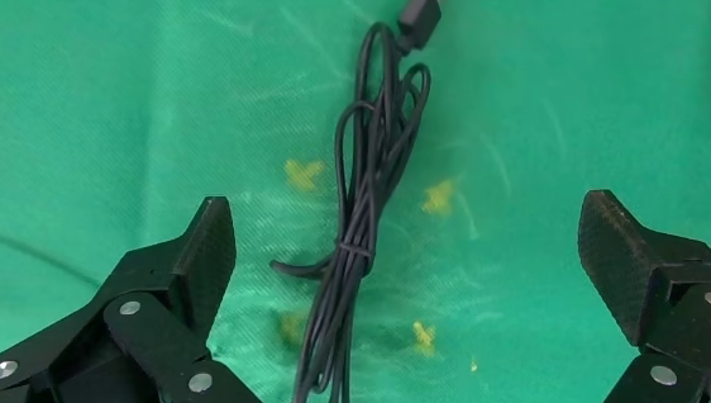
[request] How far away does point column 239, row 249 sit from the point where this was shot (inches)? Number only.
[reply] 8.4
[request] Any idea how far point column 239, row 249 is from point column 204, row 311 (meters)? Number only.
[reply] 0.090
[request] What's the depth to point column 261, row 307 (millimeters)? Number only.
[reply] 219
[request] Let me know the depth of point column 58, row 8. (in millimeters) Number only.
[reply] 191
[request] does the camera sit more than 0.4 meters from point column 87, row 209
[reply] Nope.
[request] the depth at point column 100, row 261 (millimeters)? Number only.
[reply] 205
